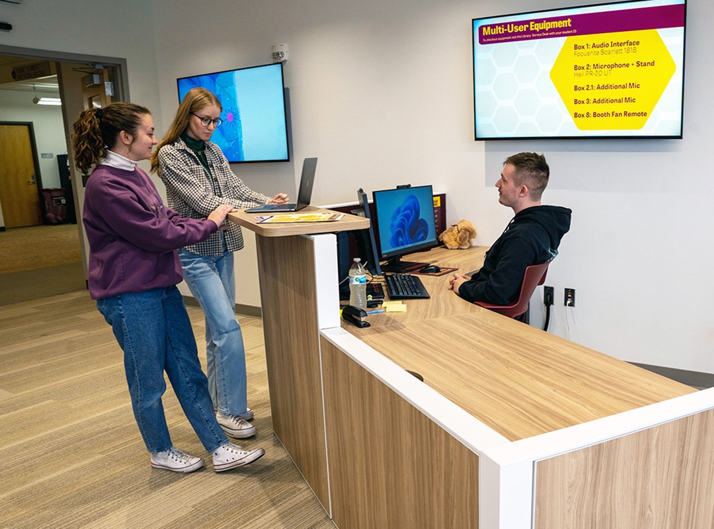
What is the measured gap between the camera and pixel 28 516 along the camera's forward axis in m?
2.29

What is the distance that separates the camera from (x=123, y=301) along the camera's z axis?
87.0 inches

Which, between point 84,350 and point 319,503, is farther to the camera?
point 84,350

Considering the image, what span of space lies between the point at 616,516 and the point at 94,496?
6.80ft

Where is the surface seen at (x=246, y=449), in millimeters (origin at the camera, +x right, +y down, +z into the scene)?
(-511, 852, 2721)

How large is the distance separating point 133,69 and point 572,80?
364cm

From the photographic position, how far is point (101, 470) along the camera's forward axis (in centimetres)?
261

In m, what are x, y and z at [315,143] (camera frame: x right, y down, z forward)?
(-0.32, -0.92, 4.50)

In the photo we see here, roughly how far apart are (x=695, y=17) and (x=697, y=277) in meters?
1.35

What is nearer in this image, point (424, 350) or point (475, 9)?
point (424, 350)

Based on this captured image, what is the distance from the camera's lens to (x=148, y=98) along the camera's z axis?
5.19 m

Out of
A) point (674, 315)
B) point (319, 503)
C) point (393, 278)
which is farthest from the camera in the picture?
point (674, 315)

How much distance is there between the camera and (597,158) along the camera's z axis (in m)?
3.39

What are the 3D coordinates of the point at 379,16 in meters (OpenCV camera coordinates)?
(0.15, -1.68, 4.00)

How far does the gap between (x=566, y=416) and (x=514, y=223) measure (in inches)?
54.0

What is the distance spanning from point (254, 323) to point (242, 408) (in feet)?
6.33

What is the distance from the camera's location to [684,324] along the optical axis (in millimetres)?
3312

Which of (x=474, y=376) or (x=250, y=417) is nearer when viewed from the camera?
(x=474, y=376)

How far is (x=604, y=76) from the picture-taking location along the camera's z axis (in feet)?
10.7

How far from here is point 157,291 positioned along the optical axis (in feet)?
7.50

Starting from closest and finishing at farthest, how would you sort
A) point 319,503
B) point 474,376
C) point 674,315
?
point 474,376
point 319,503
point 674,315

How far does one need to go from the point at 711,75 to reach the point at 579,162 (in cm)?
77

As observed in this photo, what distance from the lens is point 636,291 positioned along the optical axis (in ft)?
11.2
